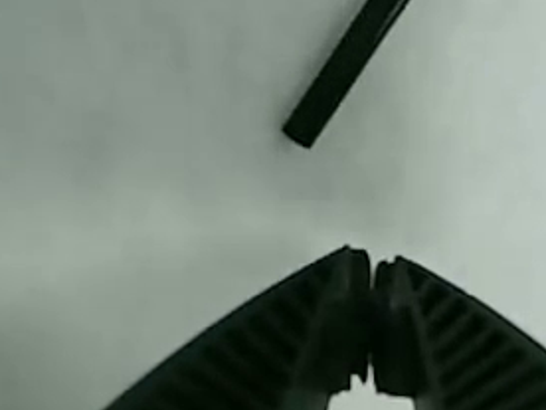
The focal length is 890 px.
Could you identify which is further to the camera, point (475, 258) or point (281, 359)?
point (475, 258)

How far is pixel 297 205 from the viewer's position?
0.159m

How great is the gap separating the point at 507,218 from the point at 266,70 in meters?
0.052

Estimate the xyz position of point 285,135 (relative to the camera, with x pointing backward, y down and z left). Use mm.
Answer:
(-155, -12, -2)

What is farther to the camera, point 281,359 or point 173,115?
point 173,115

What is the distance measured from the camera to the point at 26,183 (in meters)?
0.160

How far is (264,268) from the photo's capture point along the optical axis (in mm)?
162

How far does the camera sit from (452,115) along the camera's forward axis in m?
0.157

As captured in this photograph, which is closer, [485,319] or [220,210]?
[485,319]

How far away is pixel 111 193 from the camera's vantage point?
16.0 cm

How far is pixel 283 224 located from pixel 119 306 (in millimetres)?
32

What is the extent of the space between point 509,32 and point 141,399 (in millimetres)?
89

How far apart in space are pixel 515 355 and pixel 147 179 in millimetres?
76

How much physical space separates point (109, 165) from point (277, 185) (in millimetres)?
28

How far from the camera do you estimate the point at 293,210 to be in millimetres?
159

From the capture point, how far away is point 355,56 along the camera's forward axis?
0.485 feet

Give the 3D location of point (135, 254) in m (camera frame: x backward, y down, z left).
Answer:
(-0.163, 0.009, 0.024)

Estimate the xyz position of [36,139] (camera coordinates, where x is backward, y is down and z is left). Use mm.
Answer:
(-158, -11, 39)

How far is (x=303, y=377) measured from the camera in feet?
0.361

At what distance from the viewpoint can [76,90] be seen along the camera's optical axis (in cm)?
15.4

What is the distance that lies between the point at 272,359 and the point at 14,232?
0.230 feet
